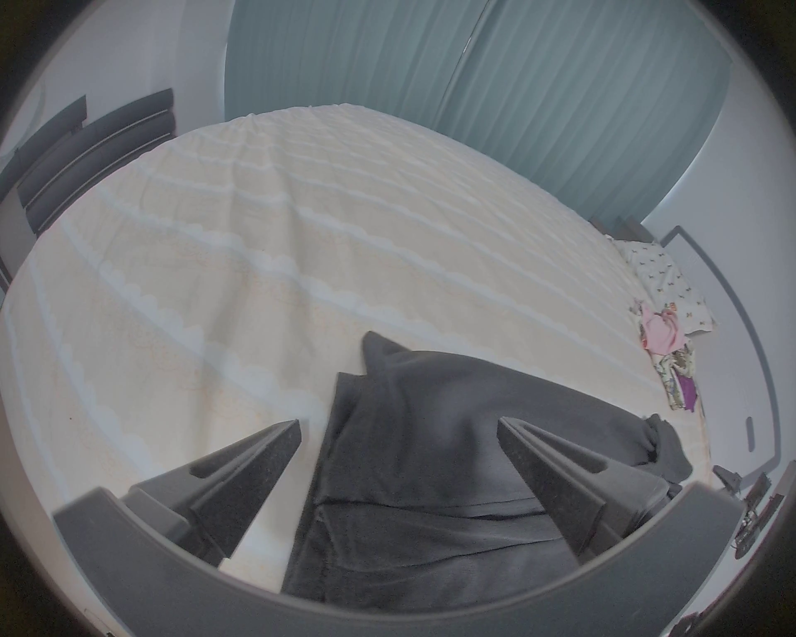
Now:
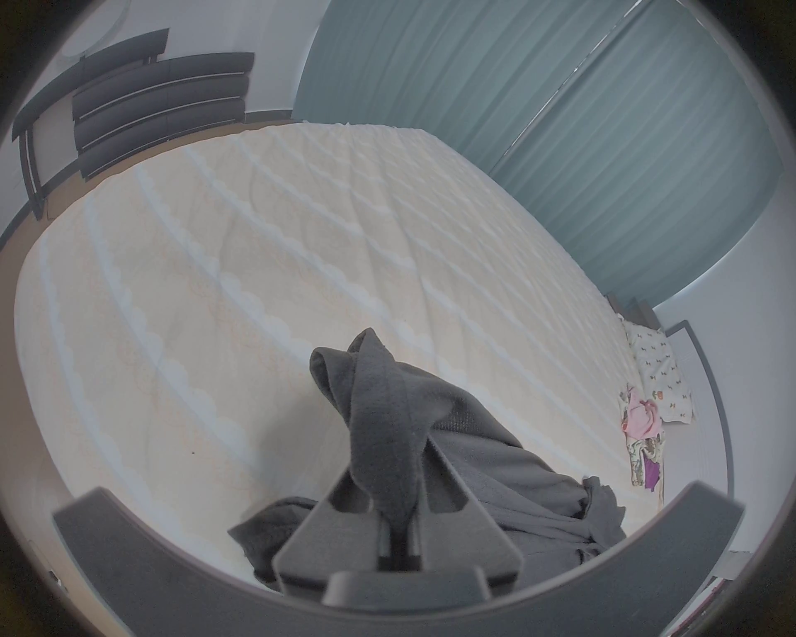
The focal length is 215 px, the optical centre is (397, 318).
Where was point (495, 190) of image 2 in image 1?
[433, 137]
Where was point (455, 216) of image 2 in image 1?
[366, 155]
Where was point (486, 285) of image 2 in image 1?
[402, 203]
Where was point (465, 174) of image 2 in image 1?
[394, 128]
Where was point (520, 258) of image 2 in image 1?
[461, 182]
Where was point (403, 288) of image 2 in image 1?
[269, 221]
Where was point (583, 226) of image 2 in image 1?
[544, 155]
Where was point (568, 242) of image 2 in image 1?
[533, 177]
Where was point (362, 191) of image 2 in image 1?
[249, 159]
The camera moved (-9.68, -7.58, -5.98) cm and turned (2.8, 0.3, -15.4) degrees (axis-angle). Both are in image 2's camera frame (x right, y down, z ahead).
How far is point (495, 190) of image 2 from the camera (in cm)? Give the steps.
In image 1: (433, 137)
Lens distortion: too large to triangulate
Depth by eye ≈ 77.0 cm
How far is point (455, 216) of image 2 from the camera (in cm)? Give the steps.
In image 1: (366, 155)
Lens distortion: too large to triangulate
Depth by eye ≈ 40.5 cm
